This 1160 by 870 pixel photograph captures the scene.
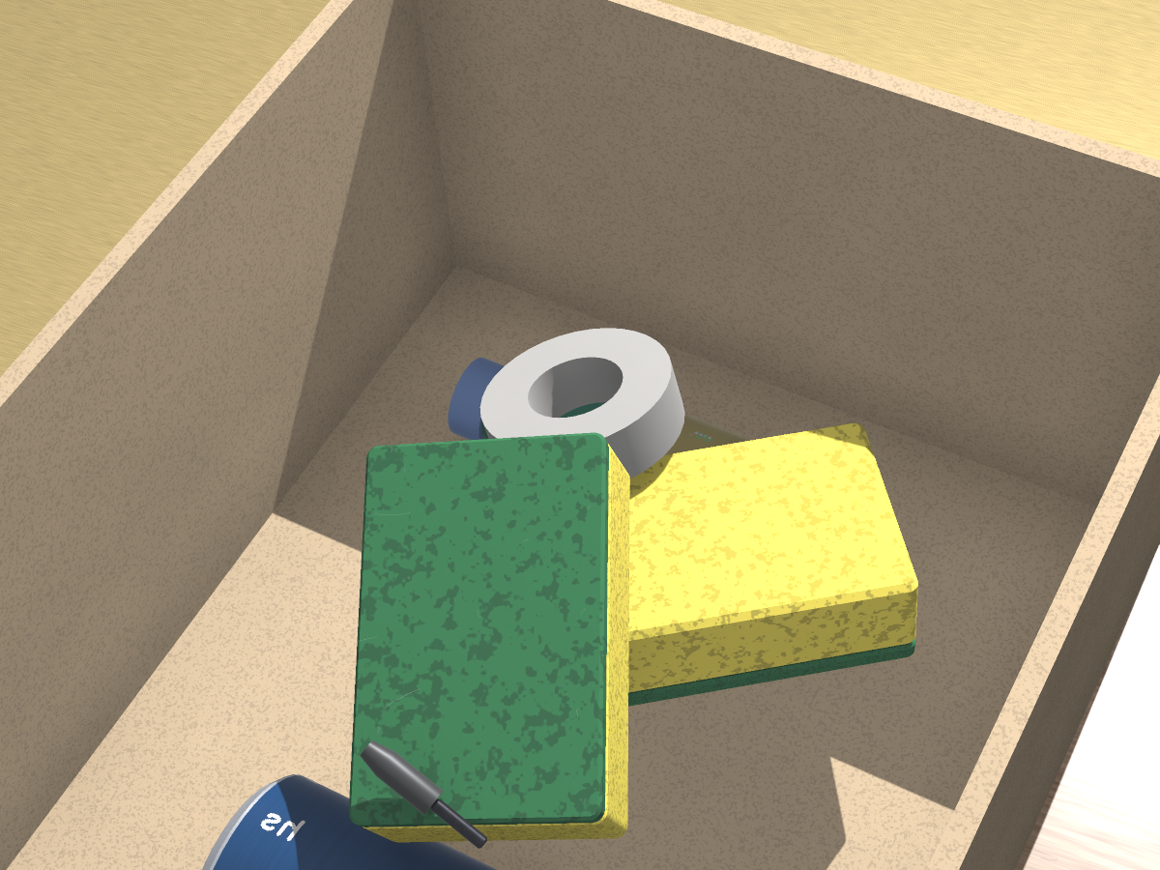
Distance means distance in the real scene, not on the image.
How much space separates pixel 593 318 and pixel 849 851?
0.24 metres

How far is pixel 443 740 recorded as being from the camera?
0.59 m

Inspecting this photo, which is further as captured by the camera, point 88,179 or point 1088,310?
point 88,179

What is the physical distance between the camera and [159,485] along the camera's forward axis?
26.99 inches

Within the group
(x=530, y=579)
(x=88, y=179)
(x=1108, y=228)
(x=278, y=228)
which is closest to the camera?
(x=530, y=579)

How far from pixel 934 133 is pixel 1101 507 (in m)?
0.15

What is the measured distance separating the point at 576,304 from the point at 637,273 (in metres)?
0.04

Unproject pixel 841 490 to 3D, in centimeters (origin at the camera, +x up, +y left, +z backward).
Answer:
(-1.8, -8.3, -65.9)

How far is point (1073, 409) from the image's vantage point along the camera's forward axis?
71.7 cm

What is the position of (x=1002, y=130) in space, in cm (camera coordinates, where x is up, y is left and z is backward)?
(9.3, -12.9, -63.6)

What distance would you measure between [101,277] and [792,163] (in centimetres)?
23.1

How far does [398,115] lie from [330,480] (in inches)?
5.43

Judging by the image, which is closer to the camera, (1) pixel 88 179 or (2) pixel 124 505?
(2) pixel 124 505

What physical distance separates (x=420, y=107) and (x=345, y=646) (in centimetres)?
19.7

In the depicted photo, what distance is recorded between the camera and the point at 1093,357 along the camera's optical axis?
692 millimetres

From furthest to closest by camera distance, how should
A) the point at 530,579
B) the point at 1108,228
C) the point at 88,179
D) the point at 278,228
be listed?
the point at 88,179, the point at 278,228, the point at 1108,228, the point at 530,579

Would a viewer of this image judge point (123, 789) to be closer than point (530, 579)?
No

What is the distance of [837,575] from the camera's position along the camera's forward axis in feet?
2.08

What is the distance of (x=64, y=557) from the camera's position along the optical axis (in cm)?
64.8

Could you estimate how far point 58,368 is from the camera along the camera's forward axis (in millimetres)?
608

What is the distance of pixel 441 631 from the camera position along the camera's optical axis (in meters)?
0.60

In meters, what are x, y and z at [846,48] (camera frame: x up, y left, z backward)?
(0.366, -0.252, -1.969)

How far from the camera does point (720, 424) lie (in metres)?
0.78
